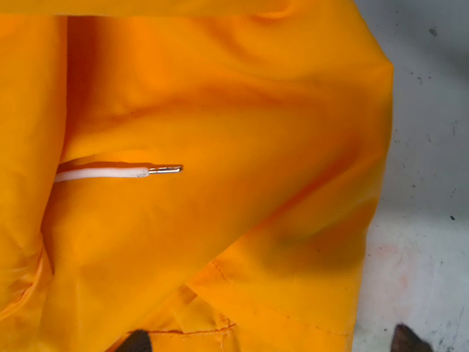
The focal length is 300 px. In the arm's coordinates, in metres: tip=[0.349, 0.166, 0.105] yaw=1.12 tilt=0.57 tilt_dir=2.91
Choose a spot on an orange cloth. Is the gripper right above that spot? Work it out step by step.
Orange cloth: pixel (221, 67)
Going straight down, the gripper lands at: (279, 279)
Gap right in the picture ≈ -0.028 m
Gap up in the picture ≈ 0.104 m
Picture right, in the arm's axes = (cos(yaw), sin(yaw)) = (cos(1.12), sin(1.12)) = (0.436, 0.900)
Picture up, in the arm's axes = (-sin(yaw), cos(yaw)) = (-0.900, 0.436)
Move = gap right · picture right + gap up · picture up = -0.028 · (0.436, 0.900) + 0.104 · (-0.900, 0.436) = (-0.106, 0.020) m
New position = tip + move = (0.349, 0.166) + (-0.106, 0.020) = (0.243, 0.186) m
Distance to move = √((-0.106)² + 0.020²) = 0.108 m
Lined up (within 0.02 m)? 0.108 ≥ 0.02, so no
